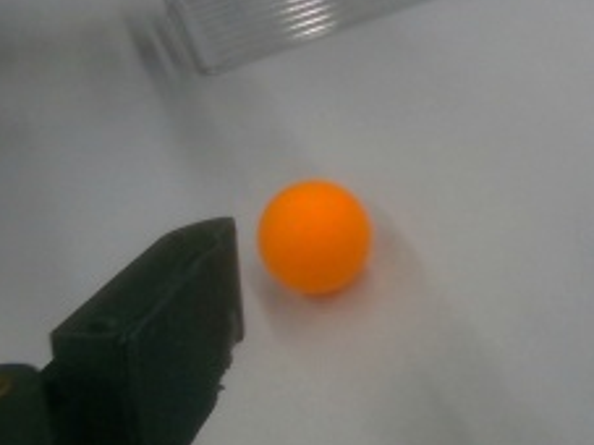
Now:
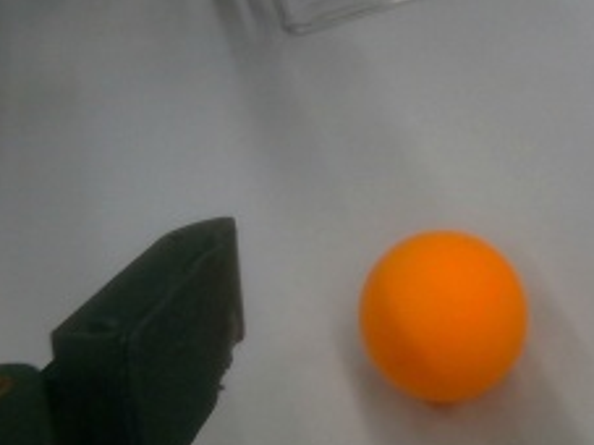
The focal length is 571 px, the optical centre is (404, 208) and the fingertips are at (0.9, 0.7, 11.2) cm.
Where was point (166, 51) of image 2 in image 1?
[102, 95]
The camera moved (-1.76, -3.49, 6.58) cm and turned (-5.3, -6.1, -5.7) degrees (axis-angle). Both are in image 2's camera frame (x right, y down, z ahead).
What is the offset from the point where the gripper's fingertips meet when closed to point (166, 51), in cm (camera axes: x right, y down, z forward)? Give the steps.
Match in image 1: (102, 95)
Lens distortion: small
With the camera's turn undone = (102, 95) rotated by (5.3, 6.1, 5.7) degrees = (184, 20)
Disparity in y = 20 - 51 = -31 px
Pixels from centre = 20 - 208 = -188 px
Depth = (focal length * move down - pixels from centre * move ahead) / disparity = (571 * (-3.49) - (-188) * 6.58) / (-31) = (-1992.79 - (-1237.04)) / (-31) = -755.75 / (-31) = 24.4 cm
Right of the camera = (x - centre x) * depth / focal length = (166 - 404) * 24.4 / 571 = -10.2 cm
Down from the camera = (y - centre y) * depth / focal length = (51 - 208) * 24.4 / 571 = -6.7 cm
From the fingertips = (right, down, depth) - fingertips = (-10.2, -6.7, 24.4) - (0.9, 0.7, 11.2) = (-11.1, -7.4, 13.2) cm
If I closed now, would that point be between the fingertips? no
